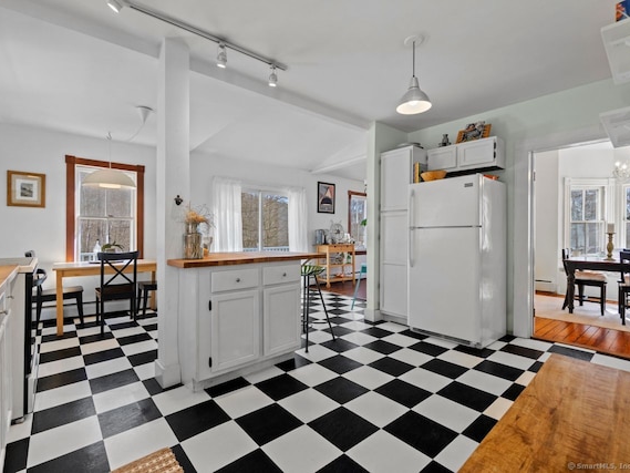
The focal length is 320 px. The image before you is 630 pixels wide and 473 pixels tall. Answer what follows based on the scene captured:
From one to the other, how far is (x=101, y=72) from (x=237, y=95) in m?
1.14

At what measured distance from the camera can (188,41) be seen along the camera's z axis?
2.26 meters

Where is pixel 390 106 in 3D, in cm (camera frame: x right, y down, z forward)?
(81, -141, 348)

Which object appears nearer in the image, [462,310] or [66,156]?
[462,310]

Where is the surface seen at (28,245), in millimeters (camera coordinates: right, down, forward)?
(-3489, 107, 3766)

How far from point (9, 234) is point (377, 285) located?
14.5ft

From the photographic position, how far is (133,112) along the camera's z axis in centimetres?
340

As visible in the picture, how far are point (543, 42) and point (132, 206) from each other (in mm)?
4950

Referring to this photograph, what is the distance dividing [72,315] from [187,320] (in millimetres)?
2823

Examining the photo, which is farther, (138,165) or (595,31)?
(138,165)

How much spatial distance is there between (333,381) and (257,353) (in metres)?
0.60

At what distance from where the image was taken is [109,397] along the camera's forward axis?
206 cm

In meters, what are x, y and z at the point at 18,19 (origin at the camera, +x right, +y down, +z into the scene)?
(-1.83, -1.34, 1.91)

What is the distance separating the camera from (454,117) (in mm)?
3809

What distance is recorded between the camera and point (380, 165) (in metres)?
3.97

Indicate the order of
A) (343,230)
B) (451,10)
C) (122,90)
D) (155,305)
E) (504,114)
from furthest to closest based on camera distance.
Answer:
1. (343,230)
2. (155,305)
3. (504,114)
4. (122,90)
5. (451,10)

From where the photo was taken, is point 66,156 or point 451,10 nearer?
point 451,10

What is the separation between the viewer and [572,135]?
306 cm

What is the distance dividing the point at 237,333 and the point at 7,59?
8.90 ft

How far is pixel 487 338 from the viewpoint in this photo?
3.09 meters

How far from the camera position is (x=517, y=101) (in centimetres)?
335

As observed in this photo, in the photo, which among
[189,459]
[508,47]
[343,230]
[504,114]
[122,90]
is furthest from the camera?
[343,230]

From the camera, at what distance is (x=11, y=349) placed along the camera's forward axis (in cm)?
173
